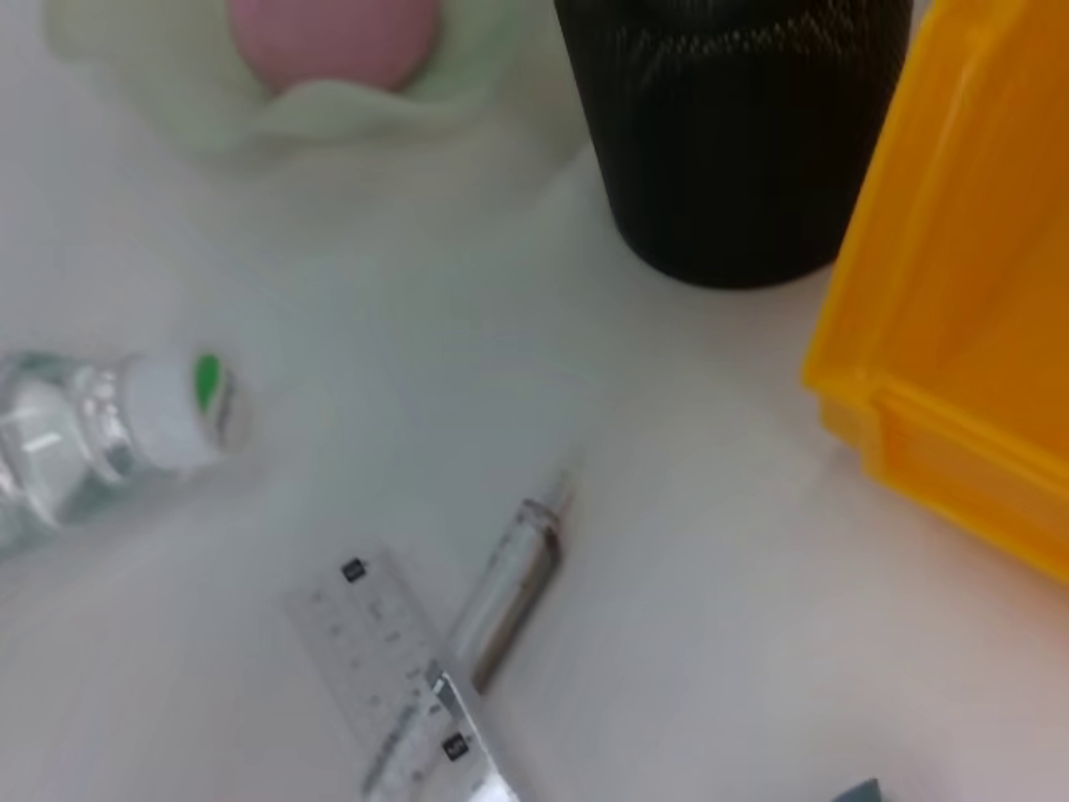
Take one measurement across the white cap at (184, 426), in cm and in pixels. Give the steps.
Actual span ≈ 3.1 cm
Opposite edges: (175, 353), (190, 468)
Apparent span = √((190 − 175)² + (468 − 353)²) = 116 px
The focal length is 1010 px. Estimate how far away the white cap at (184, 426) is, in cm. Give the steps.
Depth = focal length × actual span ÷ apparent span = 1010 × 3.1 ÷ 116 = 27.0 cm
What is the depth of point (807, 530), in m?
0.24
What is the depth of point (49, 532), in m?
0.29
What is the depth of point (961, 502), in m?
0.21
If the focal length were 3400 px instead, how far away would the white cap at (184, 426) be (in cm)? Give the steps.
Depth = focal length × actual span ÷ apparent span = 3400 × 3.1 ÷ 116 = 90.9 cm
